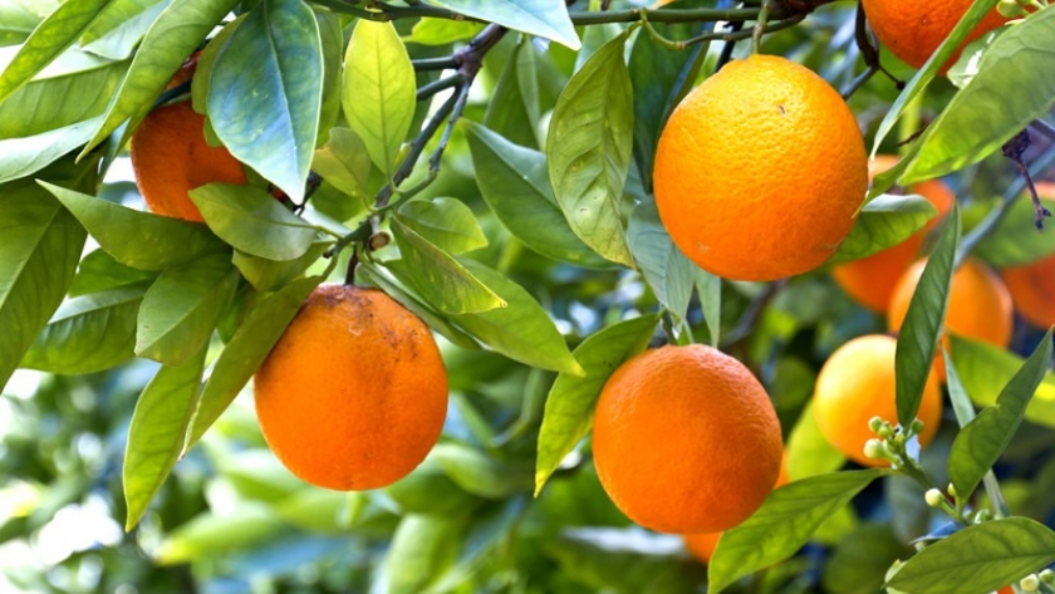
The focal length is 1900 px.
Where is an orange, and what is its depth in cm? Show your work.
Location: (761, 171)
Edge pixels: (726, 276), (794, 63)
Size in pixels = √((794 − 726)² + (276 − 63)²) = 224 px
Real size ≈ 7.8 cm
Distance from the camera = focal length × real size / size in pixels = 1900 × 7.8 / 224 = 66.2 cm
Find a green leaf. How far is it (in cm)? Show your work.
Location: (594, 151)
Edge pixels: (594, 249), (597, 50)
Size in pixels = √((597 − 594)² + (249 − 50)²) = 199 px
Real size ≈ 7.2 cm
Distance from the camera = focal length × real size / size in pixels = 1900 × 7.2 / 199 = 68.7 cm
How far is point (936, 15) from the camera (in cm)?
66.1
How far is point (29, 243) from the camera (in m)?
0.685
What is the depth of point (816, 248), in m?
0.663
